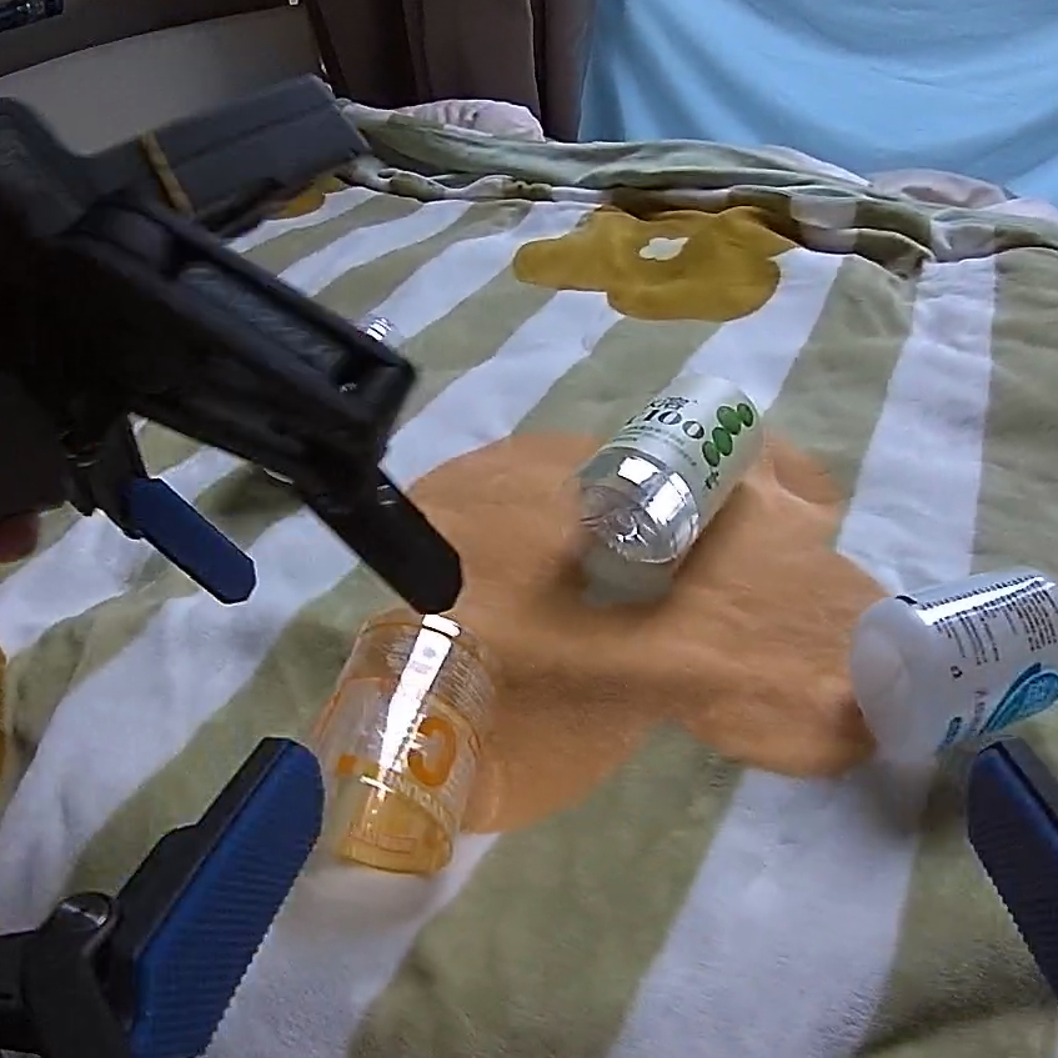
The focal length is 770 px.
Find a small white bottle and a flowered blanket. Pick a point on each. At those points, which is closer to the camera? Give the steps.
Small white bottle: at (668, 470), depth ≈ 34.8 cm
Flowered blanket: at (716, 1017), depth ≈ 19.2 cm
Depths: 19.2 < 34.8
Closer to the camera: flowered blanket
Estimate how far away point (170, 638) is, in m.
0.313
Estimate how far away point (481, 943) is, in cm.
21.5
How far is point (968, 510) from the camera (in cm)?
39.0
